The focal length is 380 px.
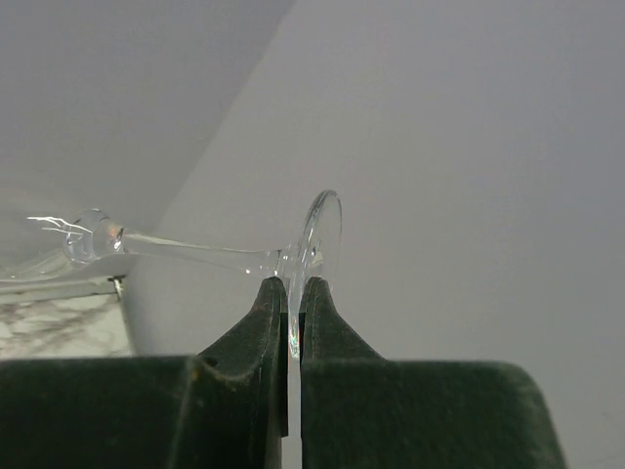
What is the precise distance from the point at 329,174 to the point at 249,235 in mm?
137

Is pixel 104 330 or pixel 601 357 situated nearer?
pixel 601 357

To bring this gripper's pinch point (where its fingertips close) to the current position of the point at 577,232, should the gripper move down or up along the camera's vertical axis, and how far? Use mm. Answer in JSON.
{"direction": "up", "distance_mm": 22}

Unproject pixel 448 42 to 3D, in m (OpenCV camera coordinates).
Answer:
(0.102, -0.148, 0.291)

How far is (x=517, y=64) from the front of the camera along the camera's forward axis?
0.258 metres

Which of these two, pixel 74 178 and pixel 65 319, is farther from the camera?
pixel 65 319

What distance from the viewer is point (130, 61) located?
14.27 inches

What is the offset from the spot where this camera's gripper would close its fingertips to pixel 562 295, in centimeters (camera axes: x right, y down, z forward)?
(16.2, 1.7, 8.9)

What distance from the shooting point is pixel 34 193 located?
0.446 meters

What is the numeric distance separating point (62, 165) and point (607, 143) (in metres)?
0.504

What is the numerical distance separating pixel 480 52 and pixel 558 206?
4.87 inches

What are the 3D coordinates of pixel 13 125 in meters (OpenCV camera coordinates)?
(-0.290, -0.107, 0.364)

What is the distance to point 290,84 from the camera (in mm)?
403

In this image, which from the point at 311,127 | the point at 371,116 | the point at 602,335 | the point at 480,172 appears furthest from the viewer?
the point at 311,127

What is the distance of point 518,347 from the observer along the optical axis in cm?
25.6

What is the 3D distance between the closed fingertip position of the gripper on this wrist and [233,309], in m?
0.347

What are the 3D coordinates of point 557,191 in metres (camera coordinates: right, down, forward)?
(0.154, -0.028, 0.242)

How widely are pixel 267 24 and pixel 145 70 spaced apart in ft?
0.431

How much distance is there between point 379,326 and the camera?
0.331 metres

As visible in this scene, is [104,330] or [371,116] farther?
[104,330]

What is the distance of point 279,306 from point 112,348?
59.7cm

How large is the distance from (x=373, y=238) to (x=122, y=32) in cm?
28.8

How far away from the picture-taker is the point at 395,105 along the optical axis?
0.320 meters

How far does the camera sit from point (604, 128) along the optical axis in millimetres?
226

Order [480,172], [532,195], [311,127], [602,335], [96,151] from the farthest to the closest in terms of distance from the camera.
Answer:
[96,151] → [311,127] → [480,172] → [532,195] → [602,335]

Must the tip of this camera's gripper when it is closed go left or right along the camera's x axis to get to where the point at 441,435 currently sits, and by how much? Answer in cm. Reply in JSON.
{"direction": "right", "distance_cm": 1.6}

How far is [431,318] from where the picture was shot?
0.298 metres
